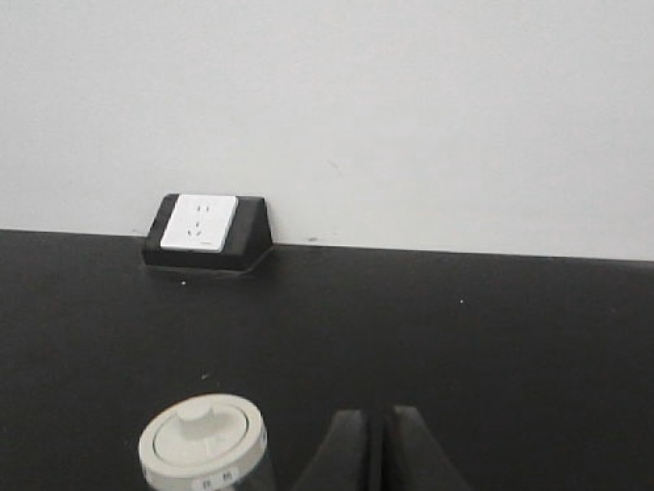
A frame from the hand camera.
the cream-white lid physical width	78 mm
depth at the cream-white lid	414 mm
